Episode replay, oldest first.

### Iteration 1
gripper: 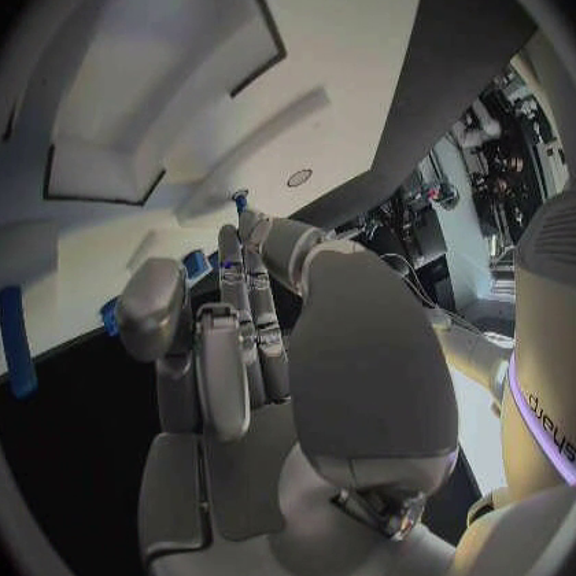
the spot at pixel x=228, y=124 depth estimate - 2.7 inches
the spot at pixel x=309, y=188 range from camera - 7.3 inches
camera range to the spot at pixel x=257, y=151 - 3.5 inches

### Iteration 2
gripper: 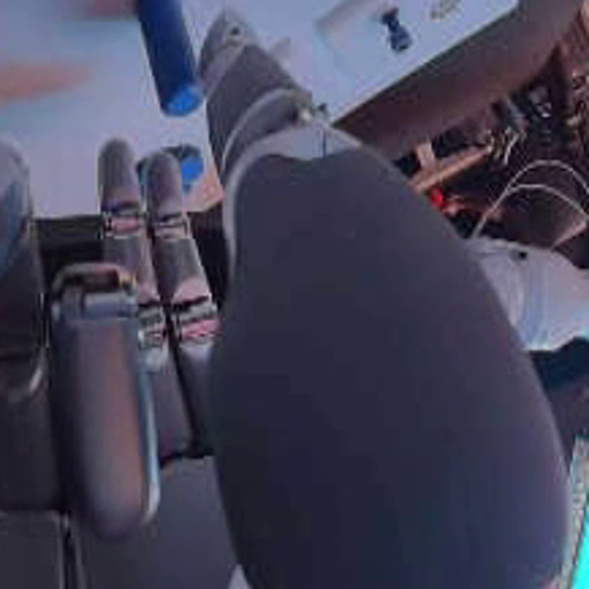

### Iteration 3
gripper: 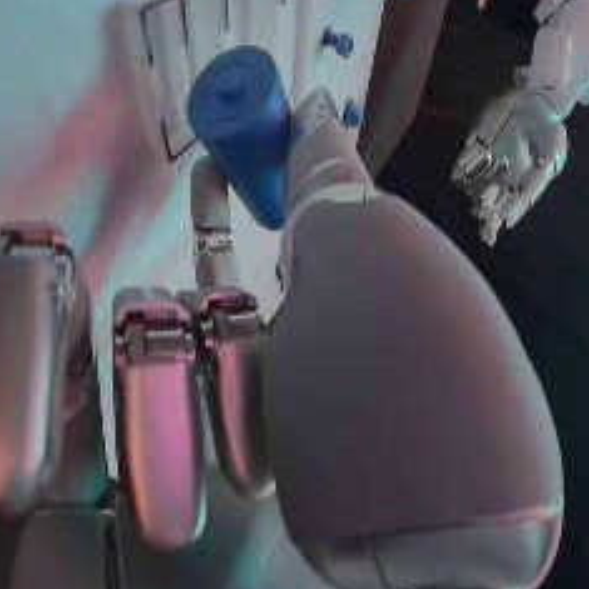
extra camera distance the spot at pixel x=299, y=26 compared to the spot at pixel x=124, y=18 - 3.2 inches
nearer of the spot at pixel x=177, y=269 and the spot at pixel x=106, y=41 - the spot at pixel x=106, y=41
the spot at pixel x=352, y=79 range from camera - 11.3 inches
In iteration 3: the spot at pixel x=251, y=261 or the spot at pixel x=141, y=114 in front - the spot at pixel x=141, y=114
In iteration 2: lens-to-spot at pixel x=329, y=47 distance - 8.1 inches
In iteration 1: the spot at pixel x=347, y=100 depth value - 3.3 inches
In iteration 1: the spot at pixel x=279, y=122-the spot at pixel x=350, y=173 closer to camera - the spot at pixel x=279, y=122
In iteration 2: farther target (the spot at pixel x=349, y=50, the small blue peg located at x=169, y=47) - the spot at pixel x=349, y=50
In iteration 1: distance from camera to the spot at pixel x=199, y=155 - 3.0 inches
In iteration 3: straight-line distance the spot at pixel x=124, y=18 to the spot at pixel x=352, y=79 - 9.4 inches
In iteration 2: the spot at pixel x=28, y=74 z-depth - 4.4 inches
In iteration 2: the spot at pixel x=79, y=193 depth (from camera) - 9.2 inches
